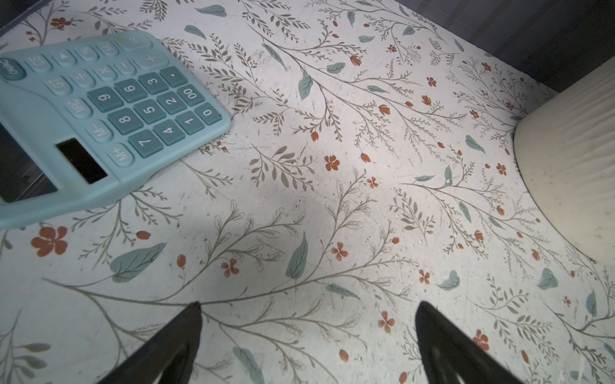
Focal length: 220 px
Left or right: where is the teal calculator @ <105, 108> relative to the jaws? left
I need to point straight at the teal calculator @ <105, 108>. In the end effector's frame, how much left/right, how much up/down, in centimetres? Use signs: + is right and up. (-14, 7)
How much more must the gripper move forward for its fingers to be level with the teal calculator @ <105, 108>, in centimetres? 10
